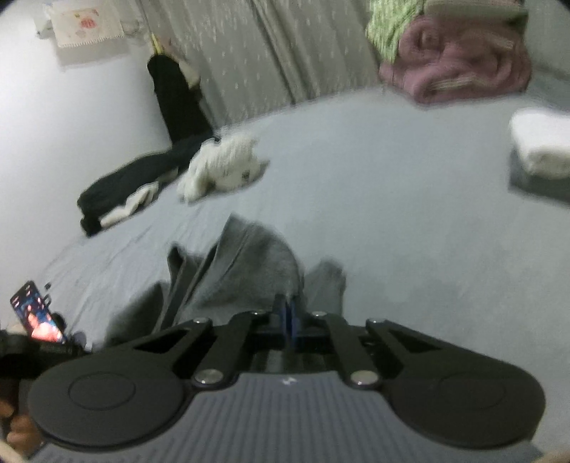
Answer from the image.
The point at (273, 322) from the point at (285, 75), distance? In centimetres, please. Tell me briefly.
The Euclidean distance from the point at (273, 322) to the point at (285, 75) measures 233.4 centimetres.
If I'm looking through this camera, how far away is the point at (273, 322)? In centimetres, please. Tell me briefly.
The estimated depth of the point at (273, 322) from the camera is 10.0 centimetres.
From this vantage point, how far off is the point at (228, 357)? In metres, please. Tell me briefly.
In camera coordinates, the point at (228, 357) has a depth of 0.067 metres.
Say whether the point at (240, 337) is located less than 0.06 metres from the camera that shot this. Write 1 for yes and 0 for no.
0
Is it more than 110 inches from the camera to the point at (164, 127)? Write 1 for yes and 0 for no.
0
